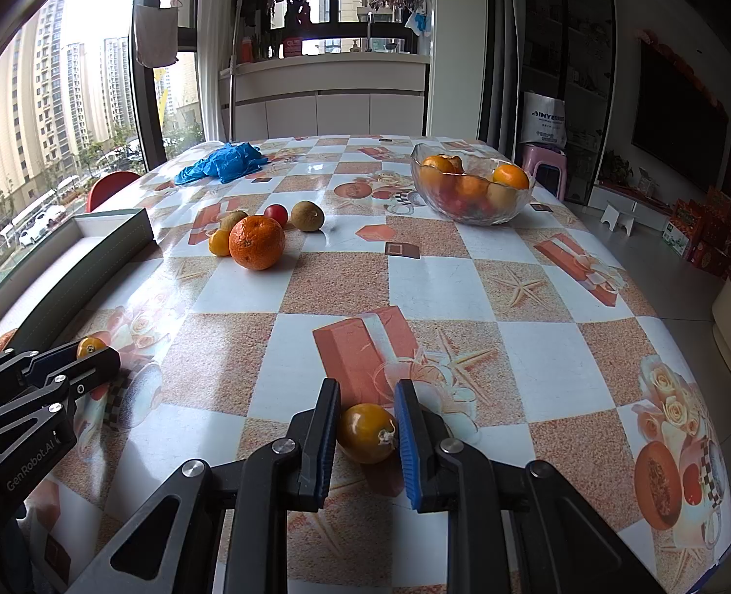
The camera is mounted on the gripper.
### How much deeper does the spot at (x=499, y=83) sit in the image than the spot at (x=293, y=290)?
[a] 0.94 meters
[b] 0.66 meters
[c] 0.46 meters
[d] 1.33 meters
a

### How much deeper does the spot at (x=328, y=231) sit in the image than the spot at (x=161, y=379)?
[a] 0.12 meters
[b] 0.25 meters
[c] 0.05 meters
a

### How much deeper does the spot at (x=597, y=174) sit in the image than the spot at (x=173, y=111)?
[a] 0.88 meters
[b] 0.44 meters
b

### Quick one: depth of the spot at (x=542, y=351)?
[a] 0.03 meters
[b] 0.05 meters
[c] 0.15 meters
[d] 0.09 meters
c

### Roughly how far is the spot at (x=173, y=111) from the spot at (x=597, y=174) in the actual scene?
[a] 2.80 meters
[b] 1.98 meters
a

